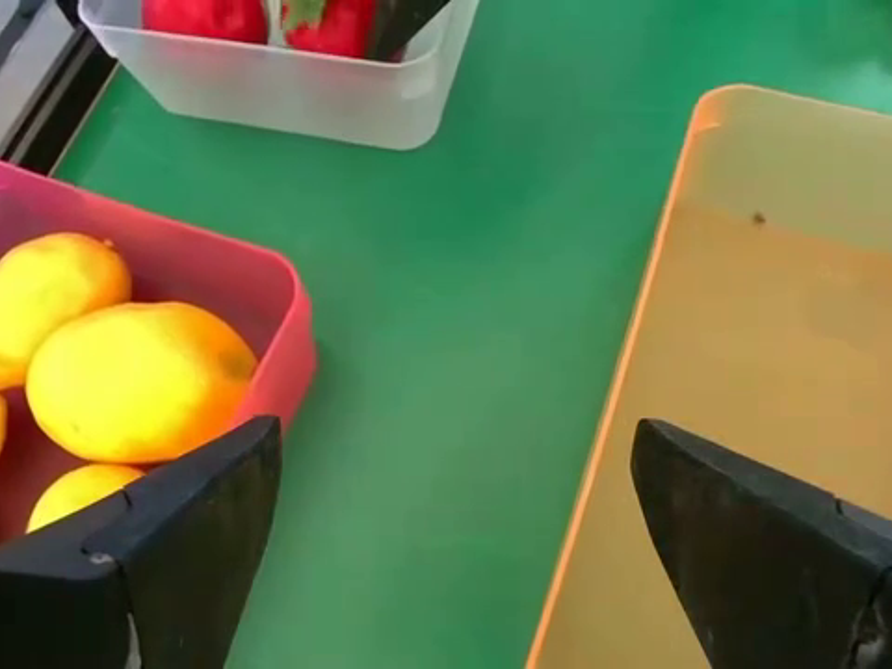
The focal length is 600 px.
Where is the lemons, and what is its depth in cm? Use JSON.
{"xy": [142, 380], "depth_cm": 22.8}
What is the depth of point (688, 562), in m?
0.09
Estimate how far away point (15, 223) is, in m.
0.29
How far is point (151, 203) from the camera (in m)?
0.34
